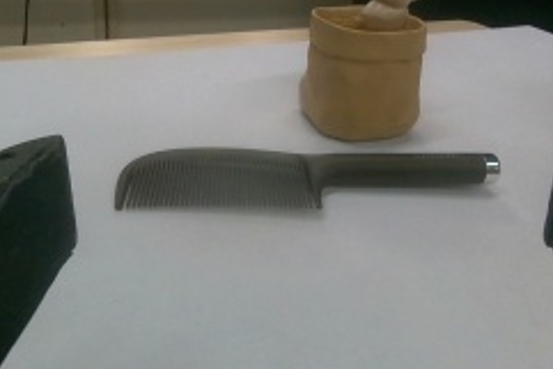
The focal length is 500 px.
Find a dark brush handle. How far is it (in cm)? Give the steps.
Location: (338, 170)
Edge pixels: (311, 173), (499, 165)
Size in the image = sqrt((499 - 311)^2 + (173 - 165)^2) = 188 px
Physical size: about 11.3 cm
Depth = focal length * physical size / size in the image = 500 * 11.3 / 188 = 30.1 cm
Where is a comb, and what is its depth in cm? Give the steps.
Location: (187, 177)
Edge pixels: (117, 180), (496, 175)
Size in the image = sqrt((496 - 117)^2 + (180 - 175)^2) = 379 px
Physical size: about 21.7 cm
Depth = focal length * physical size / size in the image = 500 * 21.7 / 379 = 28.6 cm
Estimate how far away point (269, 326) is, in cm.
19.7
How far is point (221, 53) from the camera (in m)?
0.46
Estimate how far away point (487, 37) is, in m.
0.60
